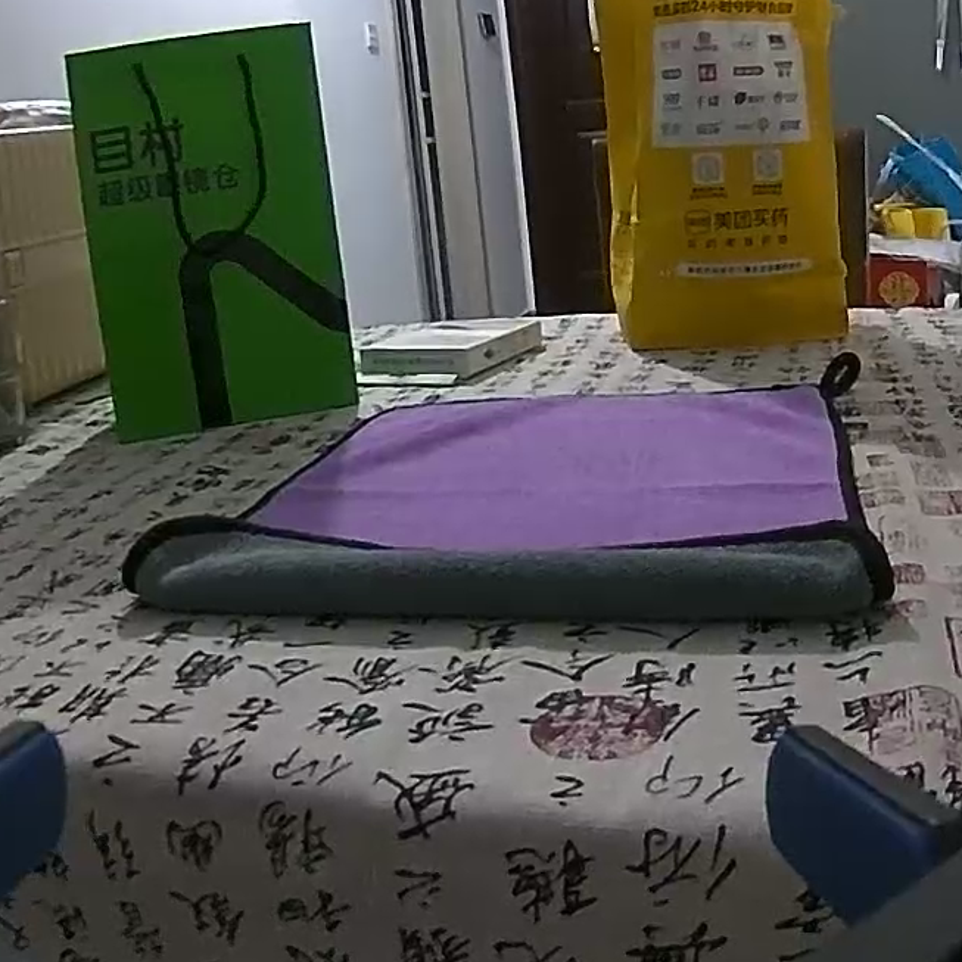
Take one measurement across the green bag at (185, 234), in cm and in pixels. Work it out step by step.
Physical span ~ 16.6 cm
Endpoints: (90, 248), (333, 215)
Span in pixels = sqrt((333 - 90)**2 + (248 - 215)**2) = 245 px
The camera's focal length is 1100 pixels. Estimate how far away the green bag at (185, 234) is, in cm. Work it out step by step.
Distance from the camera = focal length * physical span / span in pixels = 1100 * 16.6 / 245 = 74.5 cm
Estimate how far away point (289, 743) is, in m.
0.326
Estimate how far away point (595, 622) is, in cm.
38.6
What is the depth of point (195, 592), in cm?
43.1
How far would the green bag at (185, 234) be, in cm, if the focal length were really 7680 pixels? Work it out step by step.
Distance from the camera = focal length * physical span / span in pixels = 7680 * 16.6 / 245 = 520.4 cm
